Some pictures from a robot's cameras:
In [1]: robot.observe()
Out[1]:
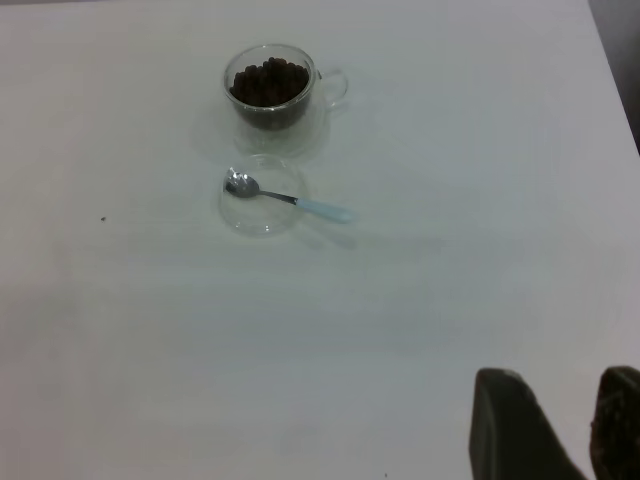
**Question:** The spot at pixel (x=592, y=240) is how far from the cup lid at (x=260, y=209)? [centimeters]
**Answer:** 29.7 centimetres

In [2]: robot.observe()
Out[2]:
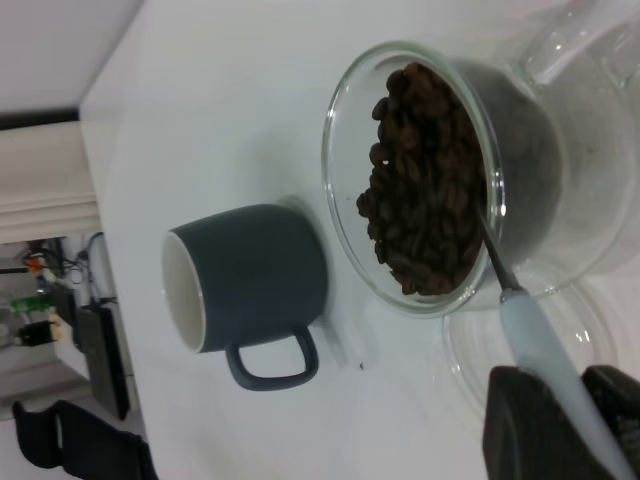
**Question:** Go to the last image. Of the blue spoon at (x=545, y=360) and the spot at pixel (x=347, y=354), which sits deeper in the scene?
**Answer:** the spot at pixel (x=347, y=354)

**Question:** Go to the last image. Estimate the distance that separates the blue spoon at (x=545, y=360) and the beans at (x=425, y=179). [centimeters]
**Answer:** 9.7 centimetres

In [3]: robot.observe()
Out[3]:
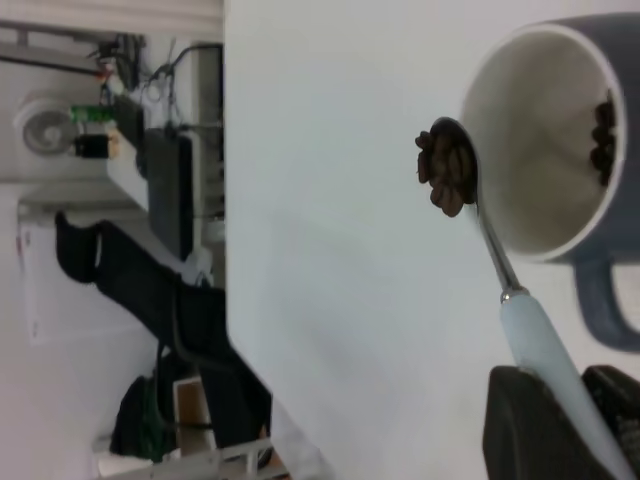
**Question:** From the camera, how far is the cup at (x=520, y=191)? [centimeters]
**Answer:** 24.3 centimetres

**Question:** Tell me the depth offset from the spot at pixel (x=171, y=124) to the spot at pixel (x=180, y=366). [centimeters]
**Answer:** 175.3 centimetres

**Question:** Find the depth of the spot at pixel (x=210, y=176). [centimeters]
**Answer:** 127.0 centimetres

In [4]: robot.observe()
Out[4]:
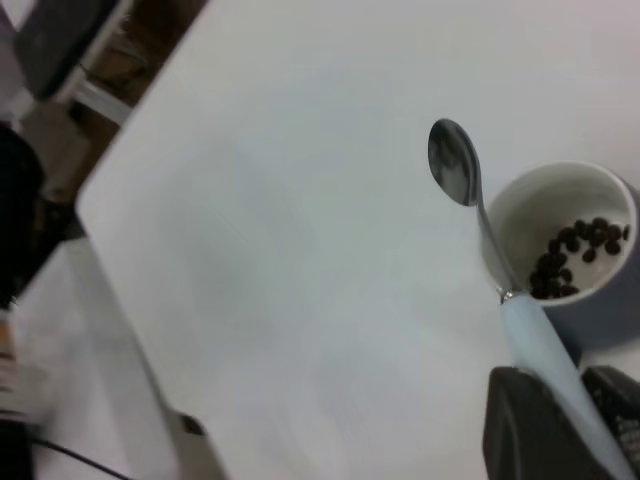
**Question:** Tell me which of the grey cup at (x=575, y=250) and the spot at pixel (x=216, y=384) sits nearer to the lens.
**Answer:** the grey cup at (x=575, y=250)

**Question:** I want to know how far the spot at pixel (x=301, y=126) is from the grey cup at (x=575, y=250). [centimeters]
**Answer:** 30.1 centimetres

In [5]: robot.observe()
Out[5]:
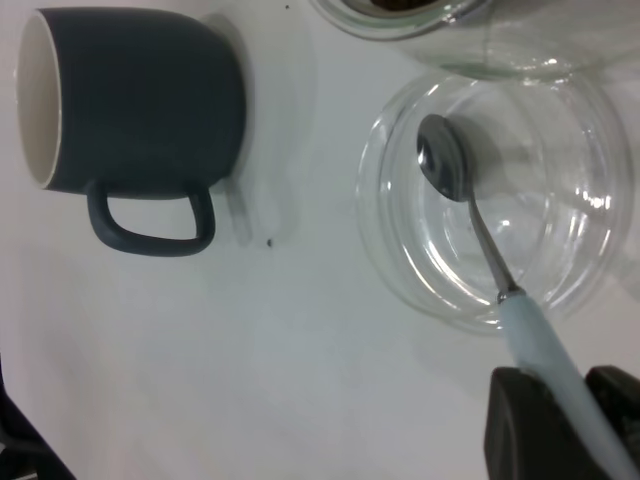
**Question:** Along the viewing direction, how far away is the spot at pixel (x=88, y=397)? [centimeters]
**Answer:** 55.2 centimetres

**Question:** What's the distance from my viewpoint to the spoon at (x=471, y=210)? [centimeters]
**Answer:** 19.7 centimetres

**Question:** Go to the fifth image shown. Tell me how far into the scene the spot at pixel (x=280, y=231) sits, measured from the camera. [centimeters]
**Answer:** 29.3 centimetres

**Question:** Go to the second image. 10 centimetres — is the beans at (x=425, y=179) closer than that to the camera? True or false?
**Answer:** false

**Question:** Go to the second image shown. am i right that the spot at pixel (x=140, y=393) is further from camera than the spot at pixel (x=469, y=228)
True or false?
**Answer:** true

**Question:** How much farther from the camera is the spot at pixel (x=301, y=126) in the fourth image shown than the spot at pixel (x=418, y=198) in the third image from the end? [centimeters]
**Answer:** 16.8 centimetres

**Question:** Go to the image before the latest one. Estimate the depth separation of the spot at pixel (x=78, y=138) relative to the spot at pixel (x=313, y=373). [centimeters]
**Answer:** 191.2 centimetres

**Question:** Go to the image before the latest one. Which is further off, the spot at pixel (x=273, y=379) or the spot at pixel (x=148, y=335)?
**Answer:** the spot at pixel (x=148, y=335)

